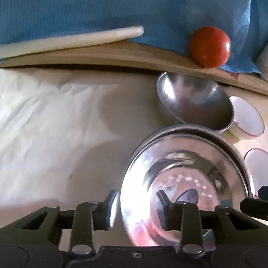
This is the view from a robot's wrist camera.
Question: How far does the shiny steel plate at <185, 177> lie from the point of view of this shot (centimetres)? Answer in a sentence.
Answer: The shiny steel plate at <185, 177> appears at a camera distance of 17.9 cm.

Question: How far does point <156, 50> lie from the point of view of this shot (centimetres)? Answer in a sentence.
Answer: Point <156, 50> appears at a camera distance of 26.8 cm.

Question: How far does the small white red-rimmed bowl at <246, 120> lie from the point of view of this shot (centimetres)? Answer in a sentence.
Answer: The small white red-rimmed bowl at <246, 120> appears at a camera distance of 31.0 cm.

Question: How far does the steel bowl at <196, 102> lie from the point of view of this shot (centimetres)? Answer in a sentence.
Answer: The steel bowl at <196, 102> appears at a camera distance of 27.2 cm.

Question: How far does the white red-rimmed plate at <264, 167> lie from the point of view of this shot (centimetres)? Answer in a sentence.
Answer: The white red-rimmed plate at <264, 167> appears at a camera distance of 24.7 cm.

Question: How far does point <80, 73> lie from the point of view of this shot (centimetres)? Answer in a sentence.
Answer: Point <80, 73> appears at a camera distance of 28.8 cm.

